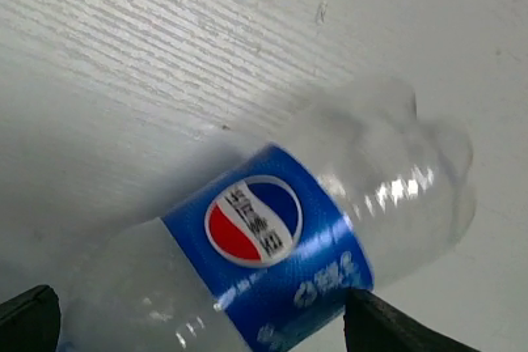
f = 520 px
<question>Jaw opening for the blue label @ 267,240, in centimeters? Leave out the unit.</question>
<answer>4.2</answer>
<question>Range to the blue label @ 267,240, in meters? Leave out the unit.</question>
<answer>0.142</answer>
